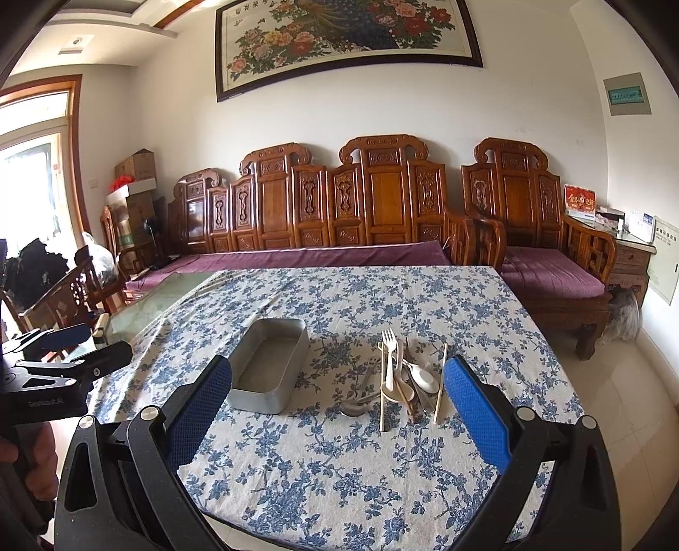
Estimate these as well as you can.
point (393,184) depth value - 139.4 centimetres
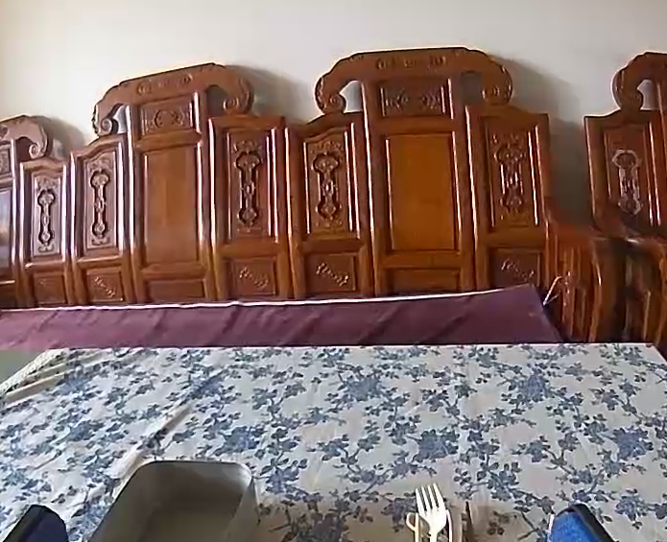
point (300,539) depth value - 49.6 centimetres
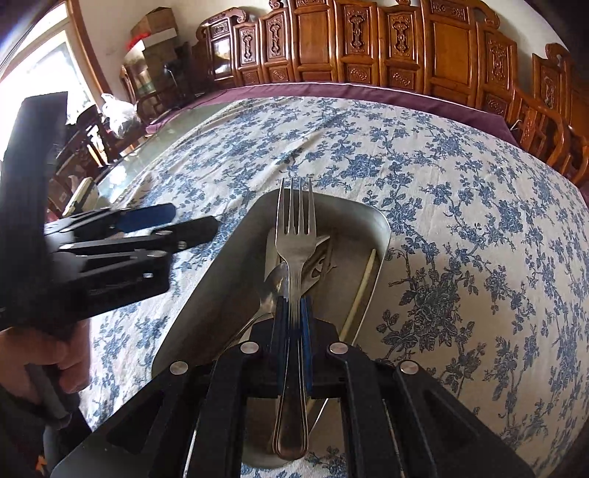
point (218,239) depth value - 26.1 centimetres
